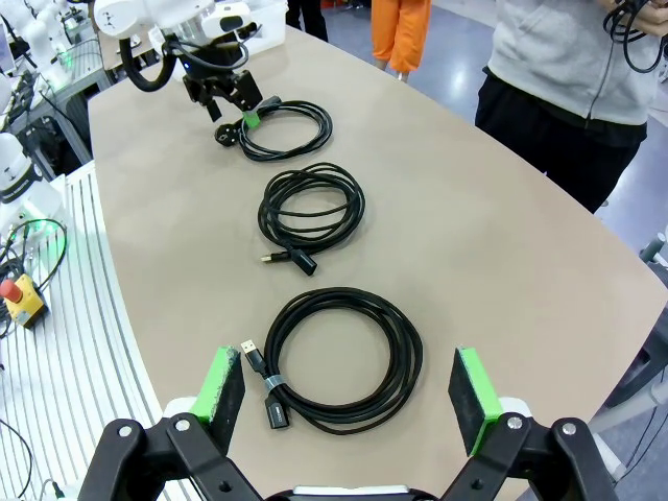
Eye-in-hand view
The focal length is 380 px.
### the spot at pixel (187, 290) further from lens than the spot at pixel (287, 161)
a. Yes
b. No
b

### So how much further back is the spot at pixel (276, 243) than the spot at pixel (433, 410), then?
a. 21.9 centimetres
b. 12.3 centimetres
b

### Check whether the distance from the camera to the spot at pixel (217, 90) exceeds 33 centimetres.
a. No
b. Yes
b

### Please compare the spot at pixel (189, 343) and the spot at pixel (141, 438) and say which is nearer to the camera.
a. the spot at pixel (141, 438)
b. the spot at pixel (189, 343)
a

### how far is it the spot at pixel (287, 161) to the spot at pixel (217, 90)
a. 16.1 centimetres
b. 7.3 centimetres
a

